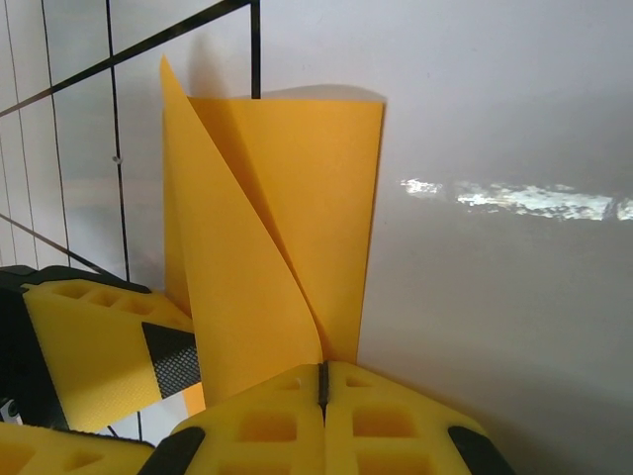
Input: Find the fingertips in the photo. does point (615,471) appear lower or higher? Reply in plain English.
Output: In the photo, point (615,471) appears lower than the fingertips.
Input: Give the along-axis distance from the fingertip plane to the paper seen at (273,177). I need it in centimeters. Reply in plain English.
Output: Along the gripper's pointing direction, the paper seen at (273,177) lies ahead of the fingertips by 2.7cm.
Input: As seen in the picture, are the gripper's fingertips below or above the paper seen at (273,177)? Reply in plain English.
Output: In the picture, the gripper's fingertips are below the paper seen at (273,177).
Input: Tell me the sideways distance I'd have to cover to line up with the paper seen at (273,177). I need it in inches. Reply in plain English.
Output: The TCP must translate sideways to align with the paper seen at (273,177), by 0.5in left.
